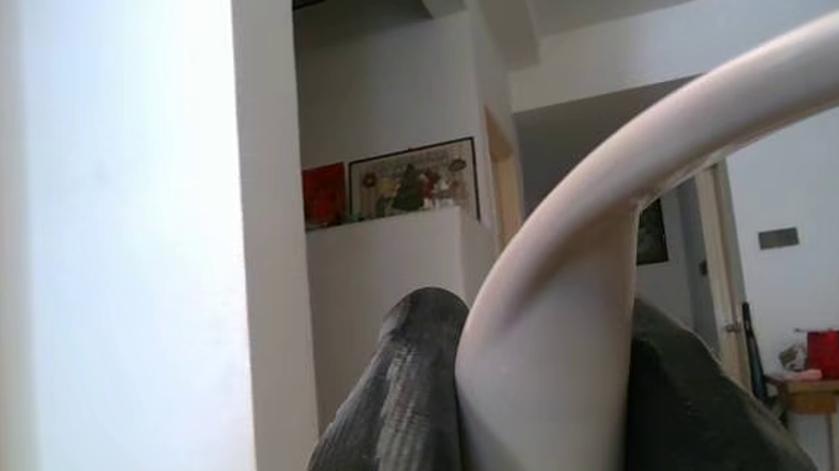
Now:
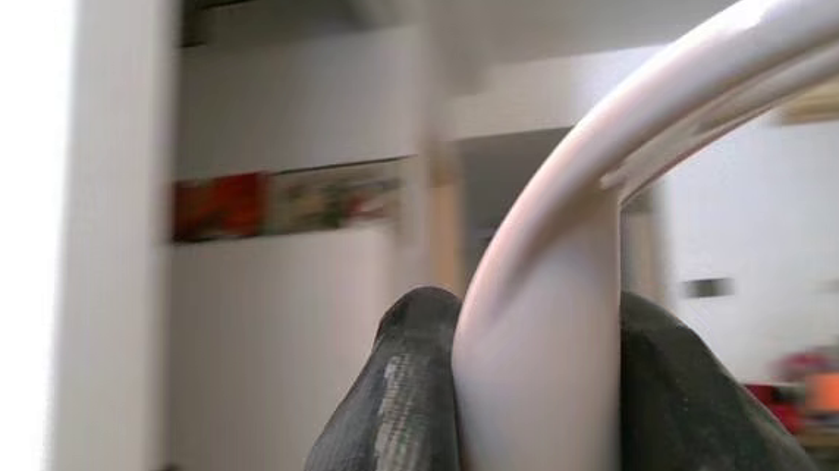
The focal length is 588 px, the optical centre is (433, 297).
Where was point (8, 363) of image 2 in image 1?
[220, 332]
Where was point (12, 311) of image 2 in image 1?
[219, 295]
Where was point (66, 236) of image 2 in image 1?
[249, 237]
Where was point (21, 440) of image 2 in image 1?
[234, 388]
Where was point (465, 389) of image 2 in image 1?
moved
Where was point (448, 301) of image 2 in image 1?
on the gripper
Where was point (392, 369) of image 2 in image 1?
on the gripper
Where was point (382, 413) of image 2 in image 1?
on the gripper
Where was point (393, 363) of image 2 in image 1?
on the gripper
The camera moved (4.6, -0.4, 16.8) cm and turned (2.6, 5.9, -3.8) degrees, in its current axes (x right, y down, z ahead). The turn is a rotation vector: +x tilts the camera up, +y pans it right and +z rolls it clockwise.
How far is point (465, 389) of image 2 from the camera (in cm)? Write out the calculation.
In image 1: it moved, so can't triangulate
Estimated depth: about 6.7 cm
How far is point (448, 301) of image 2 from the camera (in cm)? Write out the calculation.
In image 1: it moves with the camera, so can't triangulate
Estimated depth: about 7.5 cm
